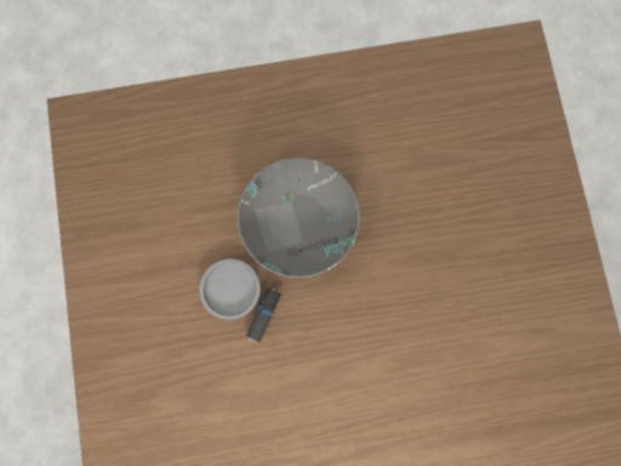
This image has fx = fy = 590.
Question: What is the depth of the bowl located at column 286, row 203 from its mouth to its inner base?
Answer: ~1.9 inches

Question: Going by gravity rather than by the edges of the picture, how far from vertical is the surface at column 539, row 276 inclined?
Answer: ~90°

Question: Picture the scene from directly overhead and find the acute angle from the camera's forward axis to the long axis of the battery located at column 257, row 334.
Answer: ~25°

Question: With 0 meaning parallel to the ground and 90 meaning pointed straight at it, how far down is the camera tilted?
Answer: ~80°

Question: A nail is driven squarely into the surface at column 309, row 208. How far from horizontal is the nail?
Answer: ~90°

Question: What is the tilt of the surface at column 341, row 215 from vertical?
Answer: ~51°

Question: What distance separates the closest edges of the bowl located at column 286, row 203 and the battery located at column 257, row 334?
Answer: ~1.0 inches

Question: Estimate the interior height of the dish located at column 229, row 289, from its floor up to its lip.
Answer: ~0.5 inches

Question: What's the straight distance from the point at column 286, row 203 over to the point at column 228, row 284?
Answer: ~5.4 inches

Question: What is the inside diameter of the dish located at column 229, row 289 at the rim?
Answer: ~2.8 inches

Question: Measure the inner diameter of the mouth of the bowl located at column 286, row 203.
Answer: ~6.1 inches

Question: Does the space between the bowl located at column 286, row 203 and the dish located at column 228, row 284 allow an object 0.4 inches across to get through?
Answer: Yes

